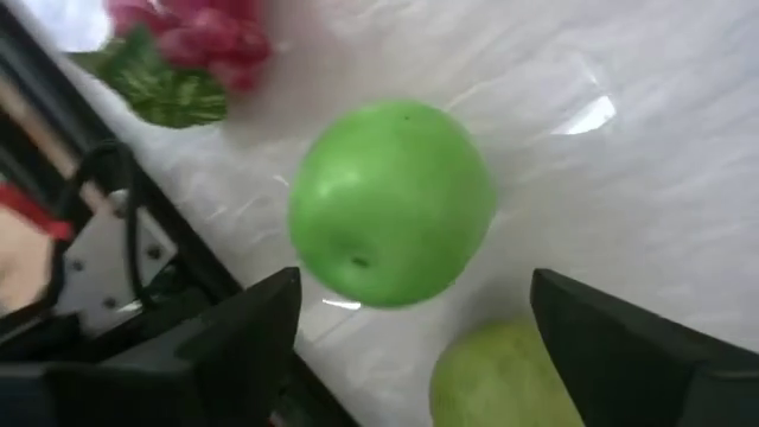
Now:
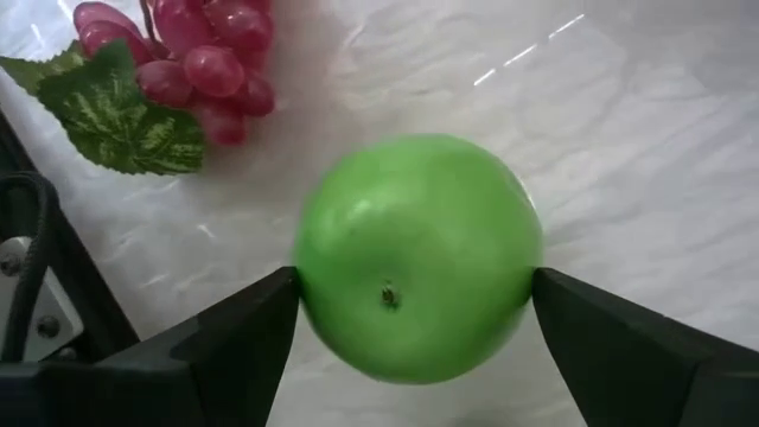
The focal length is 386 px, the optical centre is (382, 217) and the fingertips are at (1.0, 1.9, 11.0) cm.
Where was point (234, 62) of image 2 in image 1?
[226, 18]
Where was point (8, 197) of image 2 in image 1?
[104, 162]
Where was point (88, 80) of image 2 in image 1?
[127, 58]
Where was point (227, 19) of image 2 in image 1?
out of view
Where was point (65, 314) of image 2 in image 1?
[162, 244]
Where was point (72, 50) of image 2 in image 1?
[111, 37]
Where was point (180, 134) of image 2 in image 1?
[204, 89]
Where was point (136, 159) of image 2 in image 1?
[180, 115]
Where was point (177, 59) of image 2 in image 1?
[187, 25]
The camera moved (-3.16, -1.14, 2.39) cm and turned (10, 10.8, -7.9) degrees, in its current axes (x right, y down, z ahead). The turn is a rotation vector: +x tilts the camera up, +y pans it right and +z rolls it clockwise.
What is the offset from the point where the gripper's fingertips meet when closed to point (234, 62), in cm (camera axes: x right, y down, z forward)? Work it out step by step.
Same point in image 1: (226, 18)
Lens distortion: small
Without the rotation = (226, 18) rotated by (-10, -10.8, 7.9) degrees = (176, 59)
Disparity in x = 176 − 234 = -58 px
Pixels from centre = 176 − 382 = -206 px
Depth = (focal length × move right − pixels from centre × move ahead) ÷ disparity = (386 × (-3.16) − (-206) × 2.39) ÷ (-58) = (-1219.76 − (-492.34)) ÷ (-58) = -727.42 ÷ (-58) = 12.5 cm
Right of the camera = (x − centre x) × depth ÷ focal length = (234 − 382) × 12.5 ÷ 386 = -4.8 cm
Down from the camera = (y − centre y) × depth ÷ focal length = (62 − 217) × 12.5 ÷ 386 = -5.0 cm
Offset = (right, down, depth) − fingertips = (-4.8, -5.0, 12.5) − (1.0, 1.9, 11.0) = (-5.8, -6.9, 1.5) cm
Between the fingers? no
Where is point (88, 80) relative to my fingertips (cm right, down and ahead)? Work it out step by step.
Same point in image 1: (127, 58)
Lens distortion: small
Without the rotation = (127, 58) rotated by (-10, -10.8, 7.9) degrees = (53, 74)
Disparity in x = 53 − 88 = -35 px
Pixels from centre = 53 − 382 = -329 px
Depth = (focal length × move right − pixels from centre × move ahead) ÷ disparity = (386 × (-3.16) − (-329) × 2.39) ÷ (-35) = (-1219.76 − (-786.31)) ÷ (-35) = -433.45 ÷ (-35) = 12.4 cm
Right of the camera ≈ -9.6 cm
Down from the camera ≈ -4.5 cm
Offset = (right, down, depth) − fingertips = (-9.6, -4.5, 12.4) − (1.0, 1.9, 11.0) = (-10.6, -6.4, 1.4) cm
Between the fingers? no
